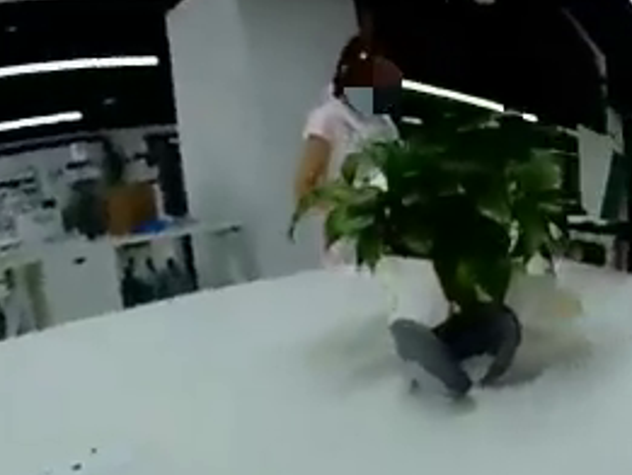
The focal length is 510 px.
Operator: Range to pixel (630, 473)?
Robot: 37.8 cm
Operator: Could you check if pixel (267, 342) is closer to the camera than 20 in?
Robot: no
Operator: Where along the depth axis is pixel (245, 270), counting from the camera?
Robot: 318.1 cm
